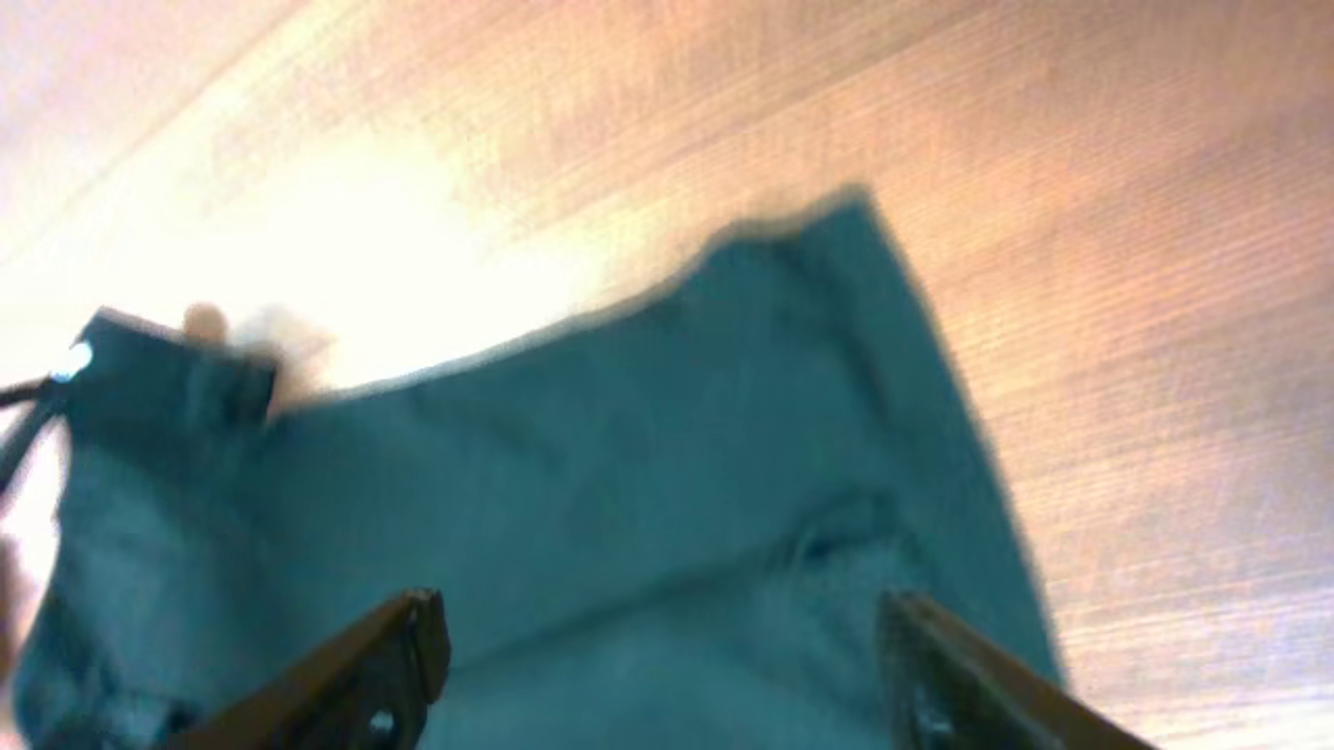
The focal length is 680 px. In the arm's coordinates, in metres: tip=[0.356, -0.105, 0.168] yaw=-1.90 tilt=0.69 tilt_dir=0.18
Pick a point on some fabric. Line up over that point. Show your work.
Fabric: pixel (663, 490)
Going straight down, the gripper lands at: (839, 535)
Error right in the picture ≈ -0.073 m
Error up in the picture ≈ 0.016 m
Picture right, in the arm's axes = (cos(yaw), sin(yaw)) = (cos(-1.90), sin(-1.90)) = (-0.323, -0.946)
Picture up, in the arm's axes = (-sin(yaw), cos(yaw)) = (0.946, -0.323)
Move = error right × picture right + error up × picture up = -0.073 × (-0.323, -0.946) + 0.016 × (0.946, -0.323) = (0.039, 0.064) m
Target = tip + move = (0.356, -0.105) + (0.039, 0.064) = (0.395, -0.041) m
Distance to move = √(0.039² + 0.064²) = 0.075 m
Lined up already (within 0.02 m)? 0.075 ≥ 0.02, so no
